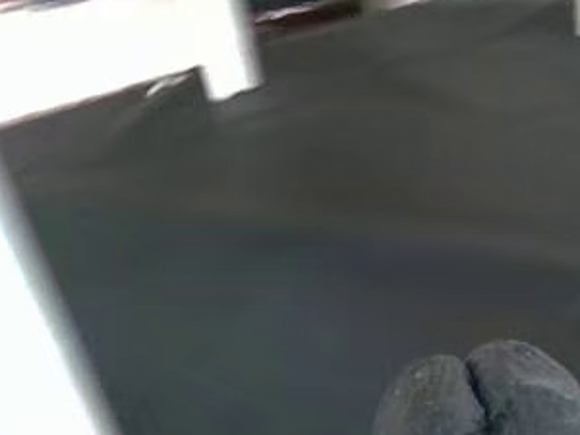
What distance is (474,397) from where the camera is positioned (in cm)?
8.1

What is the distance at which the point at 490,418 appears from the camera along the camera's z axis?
0.248 ft

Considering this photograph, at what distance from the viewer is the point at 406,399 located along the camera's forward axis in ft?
0.266

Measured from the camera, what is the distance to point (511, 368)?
0.267 ft

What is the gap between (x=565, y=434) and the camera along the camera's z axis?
2.69 inches

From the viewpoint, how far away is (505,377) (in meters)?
0.080
